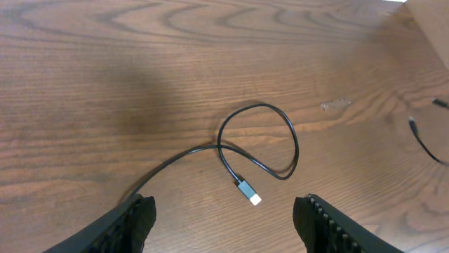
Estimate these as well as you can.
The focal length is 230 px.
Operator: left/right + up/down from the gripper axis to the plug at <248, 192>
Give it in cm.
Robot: Right by 3.1 centimeters and down by 14.8 centimeters.
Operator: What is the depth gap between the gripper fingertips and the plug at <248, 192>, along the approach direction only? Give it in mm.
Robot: Approx. 174 millimeters.
